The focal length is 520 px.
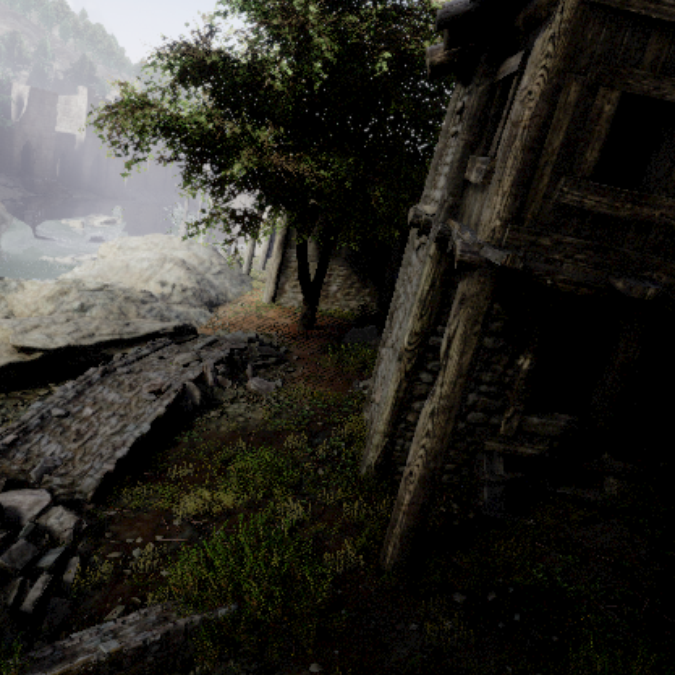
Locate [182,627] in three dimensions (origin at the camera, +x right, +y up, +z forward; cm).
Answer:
(-152, -288, 558)

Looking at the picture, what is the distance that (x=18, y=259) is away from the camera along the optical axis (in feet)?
116

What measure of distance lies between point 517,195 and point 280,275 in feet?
64.4

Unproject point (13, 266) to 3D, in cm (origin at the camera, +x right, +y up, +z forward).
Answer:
(-1994, 459, 3378)

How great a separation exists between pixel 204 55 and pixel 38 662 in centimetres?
1305

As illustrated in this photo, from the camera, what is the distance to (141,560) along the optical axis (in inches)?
266

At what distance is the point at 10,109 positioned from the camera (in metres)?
62.8

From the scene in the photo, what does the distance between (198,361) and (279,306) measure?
11.2 metres

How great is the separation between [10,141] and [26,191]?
20.1 feet

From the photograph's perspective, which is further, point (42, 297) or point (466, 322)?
point (42, 297)

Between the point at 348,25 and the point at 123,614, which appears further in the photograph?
the point at 348,25

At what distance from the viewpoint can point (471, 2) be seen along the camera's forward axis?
6.19m

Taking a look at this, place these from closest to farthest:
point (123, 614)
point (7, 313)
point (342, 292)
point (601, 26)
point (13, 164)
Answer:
point (601, 26) < point (123, 614) < point (7, 313) < point (342, 292) < point (13, 164)

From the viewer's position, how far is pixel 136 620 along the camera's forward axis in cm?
598

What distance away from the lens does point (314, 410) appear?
1204cm

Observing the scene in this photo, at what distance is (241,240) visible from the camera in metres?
55.1

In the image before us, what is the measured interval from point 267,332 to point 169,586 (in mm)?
13134

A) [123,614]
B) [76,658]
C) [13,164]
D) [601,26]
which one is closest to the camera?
[601,26]

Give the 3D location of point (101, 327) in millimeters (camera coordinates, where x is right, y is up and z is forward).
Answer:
(-6432, 336, 14892)

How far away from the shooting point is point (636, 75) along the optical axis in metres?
4.78

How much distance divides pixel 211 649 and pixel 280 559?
1.15m

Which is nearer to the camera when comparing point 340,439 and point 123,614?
point 123,614

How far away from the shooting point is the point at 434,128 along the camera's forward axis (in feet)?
50.5
